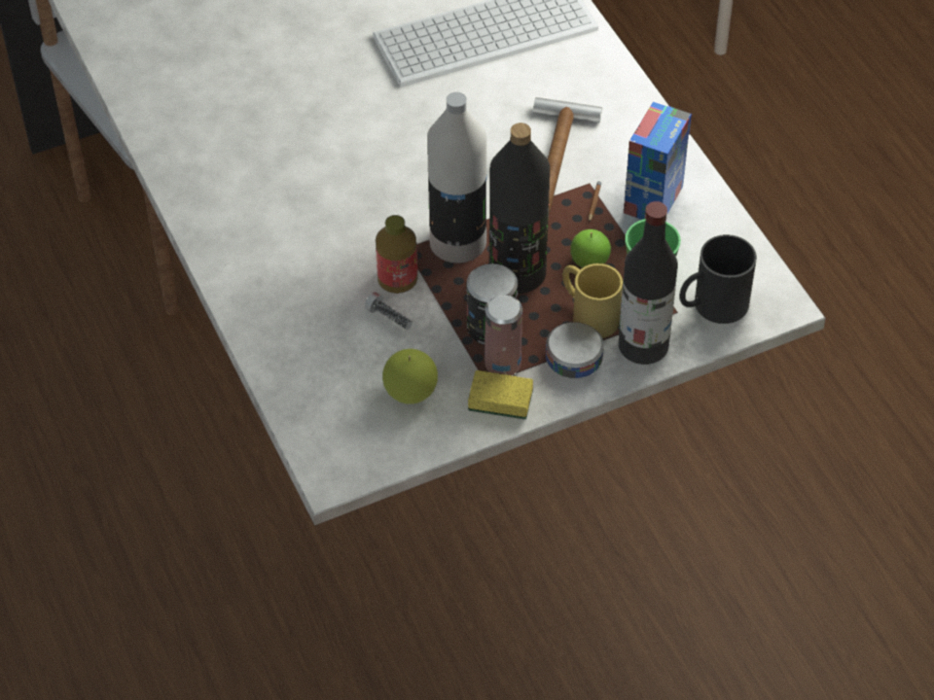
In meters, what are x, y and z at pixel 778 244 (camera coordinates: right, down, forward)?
(0.658, -0.223, 4.519)

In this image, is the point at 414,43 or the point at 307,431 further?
the point at 414,43

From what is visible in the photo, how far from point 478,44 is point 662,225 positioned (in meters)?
0.74

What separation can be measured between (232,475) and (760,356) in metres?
1.09

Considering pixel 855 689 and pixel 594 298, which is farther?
pixel 855 689

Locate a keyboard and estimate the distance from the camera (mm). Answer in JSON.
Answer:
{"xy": [479, 35], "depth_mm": 3587}

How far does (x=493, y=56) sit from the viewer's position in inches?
140.20

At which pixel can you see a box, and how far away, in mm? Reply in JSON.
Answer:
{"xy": [656, 159], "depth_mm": 3233}

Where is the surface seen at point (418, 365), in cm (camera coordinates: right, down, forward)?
(-6.9, 2.2, 308.4)

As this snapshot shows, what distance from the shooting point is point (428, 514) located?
4.10 meters

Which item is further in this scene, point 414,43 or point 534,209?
point 414,43

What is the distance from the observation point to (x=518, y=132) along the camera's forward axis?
3036 mm

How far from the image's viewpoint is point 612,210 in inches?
132.42

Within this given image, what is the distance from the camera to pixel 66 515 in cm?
410.3

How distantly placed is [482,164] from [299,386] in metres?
0.42

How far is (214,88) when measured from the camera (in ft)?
11.59

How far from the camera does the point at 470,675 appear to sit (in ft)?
12.75

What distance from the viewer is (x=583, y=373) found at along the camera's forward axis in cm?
314.5

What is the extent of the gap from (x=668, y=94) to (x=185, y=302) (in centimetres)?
119.5
